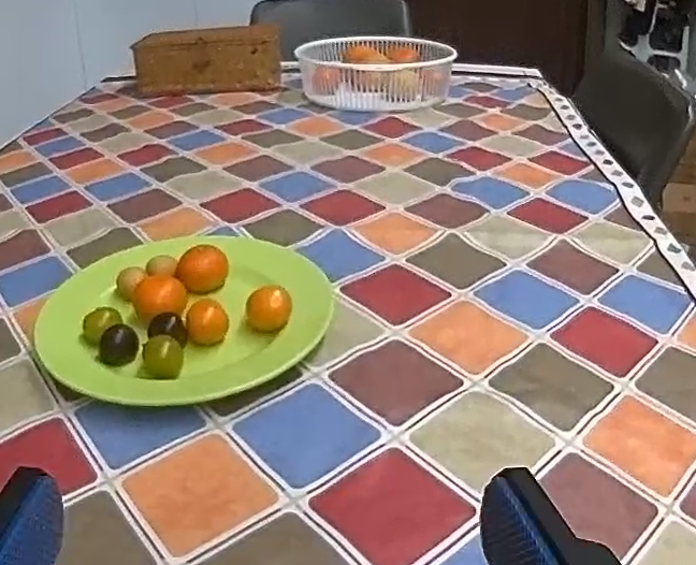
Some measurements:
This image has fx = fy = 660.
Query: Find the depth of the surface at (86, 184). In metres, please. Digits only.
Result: 0.757
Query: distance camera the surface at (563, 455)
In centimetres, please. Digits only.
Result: 37.4
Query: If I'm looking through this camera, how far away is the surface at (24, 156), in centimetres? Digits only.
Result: 87.3
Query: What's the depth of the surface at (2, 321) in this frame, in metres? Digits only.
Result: 0.493
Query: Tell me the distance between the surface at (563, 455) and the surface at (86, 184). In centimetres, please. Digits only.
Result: 62.9
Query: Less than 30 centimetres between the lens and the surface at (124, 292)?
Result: Nope.
